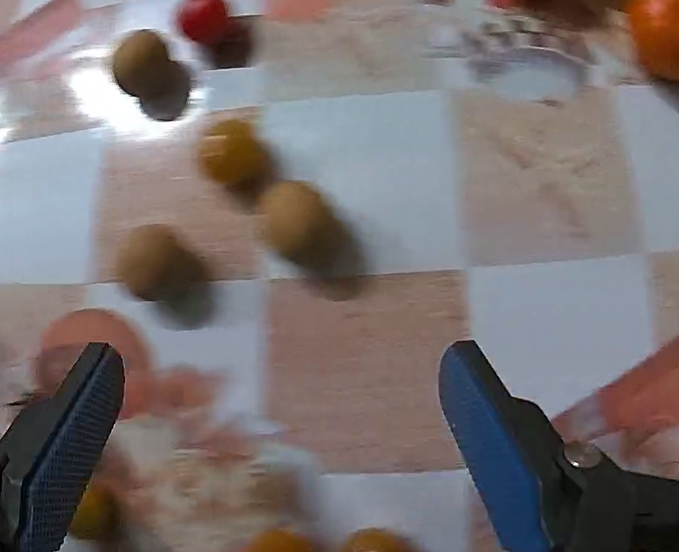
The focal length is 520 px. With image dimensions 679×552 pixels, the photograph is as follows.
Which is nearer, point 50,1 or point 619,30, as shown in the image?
point 619,30

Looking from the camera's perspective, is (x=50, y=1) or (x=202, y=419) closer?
(x=202, y=419)

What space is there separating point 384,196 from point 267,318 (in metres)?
0.055

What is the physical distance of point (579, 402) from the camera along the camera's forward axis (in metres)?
0.154

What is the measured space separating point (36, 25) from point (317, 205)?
177 mm

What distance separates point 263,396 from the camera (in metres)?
0.165

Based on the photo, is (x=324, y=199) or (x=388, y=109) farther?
(x=388, y=109)

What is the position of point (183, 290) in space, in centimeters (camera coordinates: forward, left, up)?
(17.3, 5.3, -0.5)

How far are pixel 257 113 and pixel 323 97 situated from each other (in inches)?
0.96

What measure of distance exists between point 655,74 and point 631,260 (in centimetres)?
7.6

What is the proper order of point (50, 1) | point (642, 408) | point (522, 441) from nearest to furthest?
point (522, 441) < point (642, 408) < point (50, 1)

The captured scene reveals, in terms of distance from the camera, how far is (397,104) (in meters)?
0.175

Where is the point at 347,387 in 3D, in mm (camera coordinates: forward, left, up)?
(163, -3, -35)

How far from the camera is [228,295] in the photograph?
0.171 metres

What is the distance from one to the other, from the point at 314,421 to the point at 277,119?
104 millimetres

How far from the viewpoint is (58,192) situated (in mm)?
184

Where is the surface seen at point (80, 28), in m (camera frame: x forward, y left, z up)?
(0.196, 0.116, 0.111)

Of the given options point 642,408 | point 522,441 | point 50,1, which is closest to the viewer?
point 522,441

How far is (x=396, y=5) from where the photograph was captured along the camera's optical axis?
181 mm

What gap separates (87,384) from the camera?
90 millimetres

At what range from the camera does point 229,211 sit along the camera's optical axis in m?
0.175

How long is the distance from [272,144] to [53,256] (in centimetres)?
9.6

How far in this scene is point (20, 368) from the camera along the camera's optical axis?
0.174 metres
